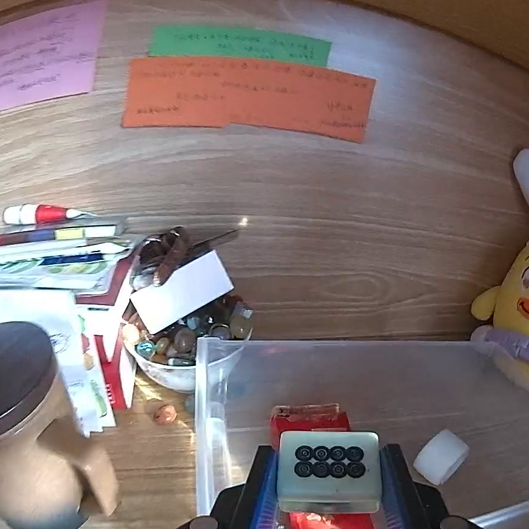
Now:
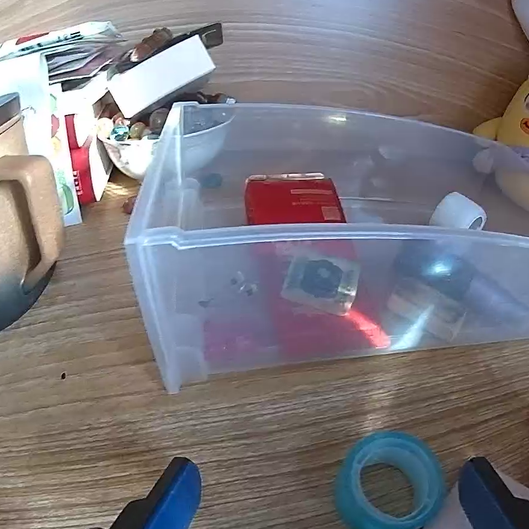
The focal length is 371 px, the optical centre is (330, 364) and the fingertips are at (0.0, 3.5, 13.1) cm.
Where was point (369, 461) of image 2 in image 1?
out of view
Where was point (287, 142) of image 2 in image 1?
[304, 372]
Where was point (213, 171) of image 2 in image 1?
[235, 379]
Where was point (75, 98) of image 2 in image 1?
[102, 319]
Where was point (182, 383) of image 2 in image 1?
out of view
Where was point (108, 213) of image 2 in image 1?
[140, 419]
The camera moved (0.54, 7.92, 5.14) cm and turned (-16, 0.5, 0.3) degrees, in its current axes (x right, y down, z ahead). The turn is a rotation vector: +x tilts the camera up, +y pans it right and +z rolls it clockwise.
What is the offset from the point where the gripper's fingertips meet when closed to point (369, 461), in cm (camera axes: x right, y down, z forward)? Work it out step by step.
Match in image 1: out of view, so can't triangulate
Estimated depth ≈ 13.3 cm
Right of the camera = (x - centre x) * depth / focal length = (369 - 330) * 13.3 / 371 = 1.4 cm
Down from the camera = (y - centre y) * depth / focal length = (461 - 364) * 13.3 / 371 = 3.5 cm
Offset = (right, down, depth) - fingertips = (1.4, 3.5, 13.3) - (0.0, 3.5, 13.1) = (1.4, 0.0, 0.2) cm
Would the fingertips close on that exact spot? yes
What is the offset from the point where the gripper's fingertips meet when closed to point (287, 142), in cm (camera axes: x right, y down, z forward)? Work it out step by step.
Match in image 1: (304, 372)
Lens distortion: too large to triangulate
Estimated depth ≈ 21.5 cm
Right of the camera ≈ -2.9 cm
Down from the camera ≈ -14.9 cm
Offset = (right, down, depth) - fingertips = (-2.9, -14.9, 21.5) - (0.0, 3.5, 13.1) = (-2.9, -18.4, 8.4) cm
Would the fingertips close on that exact spot? no
